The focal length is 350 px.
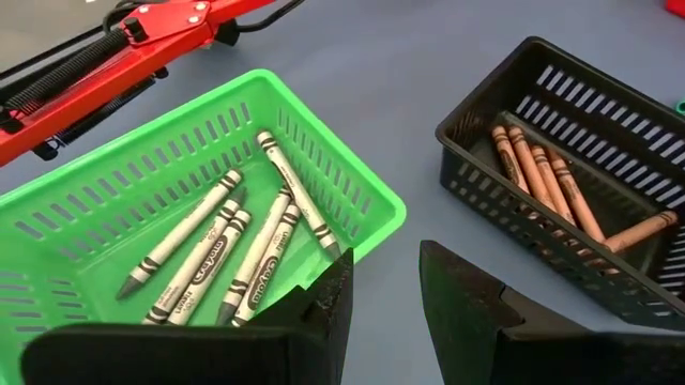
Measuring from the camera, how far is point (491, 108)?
0.222 metres

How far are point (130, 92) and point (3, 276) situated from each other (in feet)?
0.355

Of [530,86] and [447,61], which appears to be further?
[447,61]

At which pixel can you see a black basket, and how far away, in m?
(578, 160), 0.235 m

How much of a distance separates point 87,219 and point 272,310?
15.2 centimetres

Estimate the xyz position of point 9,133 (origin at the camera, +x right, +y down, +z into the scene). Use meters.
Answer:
(-0.158, -0.030, 0.162)

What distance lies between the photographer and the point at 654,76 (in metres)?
0.287

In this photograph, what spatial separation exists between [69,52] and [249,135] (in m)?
0.149

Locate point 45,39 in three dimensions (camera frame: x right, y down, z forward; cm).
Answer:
(-22.2, -11.6, 25.3)

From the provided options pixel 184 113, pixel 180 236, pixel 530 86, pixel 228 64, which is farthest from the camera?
pixel 228 64

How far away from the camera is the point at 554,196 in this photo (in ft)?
0.701

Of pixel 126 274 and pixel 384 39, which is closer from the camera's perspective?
pixel 126 274

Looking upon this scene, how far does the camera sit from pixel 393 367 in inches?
6.80

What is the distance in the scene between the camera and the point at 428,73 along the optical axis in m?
0.271

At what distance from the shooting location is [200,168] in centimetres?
19.5

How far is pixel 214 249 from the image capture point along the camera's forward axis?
0.603 feet

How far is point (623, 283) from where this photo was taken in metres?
0.161

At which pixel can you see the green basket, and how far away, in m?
(162, 182), 0.183 m

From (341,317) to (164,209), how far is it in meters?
0.156
